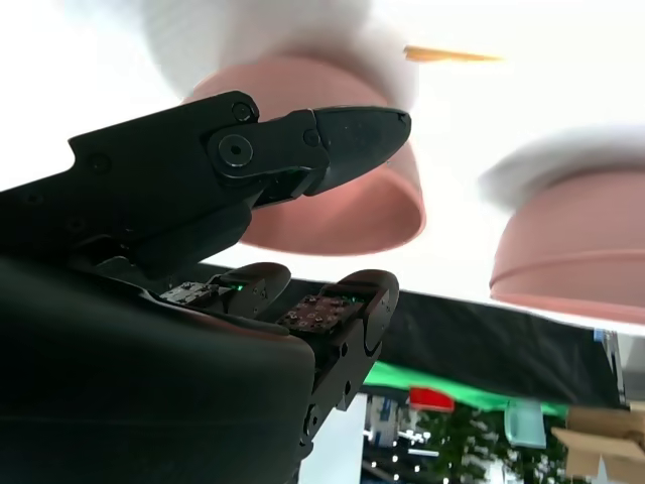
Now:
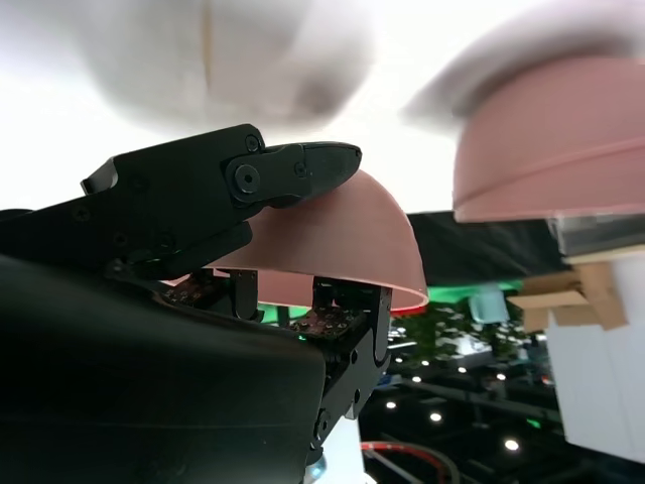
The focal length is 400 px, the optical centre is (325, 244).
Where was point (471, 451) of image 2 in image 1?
out of view
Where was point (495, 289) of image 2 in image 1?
[535, 409]
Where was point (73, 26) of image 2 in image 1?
[213, 62]
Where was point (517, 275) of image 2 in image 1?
[562, 400]
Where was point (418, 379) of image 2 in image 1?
out of view
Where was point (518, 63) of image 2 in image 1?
[575, 164]
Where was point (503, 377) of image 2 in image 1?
out of view
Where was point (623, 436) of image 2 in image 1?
out of view
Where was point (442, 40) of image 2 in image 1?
[504, 130]
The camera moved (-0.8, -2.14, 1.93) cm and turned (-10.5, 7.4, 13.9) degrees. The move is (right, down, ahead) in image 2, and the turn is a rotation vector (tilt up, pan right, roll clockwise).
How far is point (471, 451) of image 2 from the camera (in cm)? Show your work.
Same point in image 1: out of view, so can't triangulate
Estimated depth ≈ 436.5 cm
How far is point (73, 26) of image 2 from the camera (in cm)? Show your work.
Same point in image 1: (213, 62)
Lens distortion: small
Corrected for the turn = (213, 62) rotated by (10.5, -7.4, -13.9) degrees = (82, -3)
Disparity in y = -3 − 26 = -29 px
Pixels from centre = -3 − 244 = -247 px
Depth = (focal length × move down − pixels from centre × move ahead) ÷ disparity = (400 × (-2.14) − (-247) × 1.93) ÷ (-29) = (-856 − (-476.71)) ÷ (-29) = -379.29 ÷ (-29) = 13.1 cm
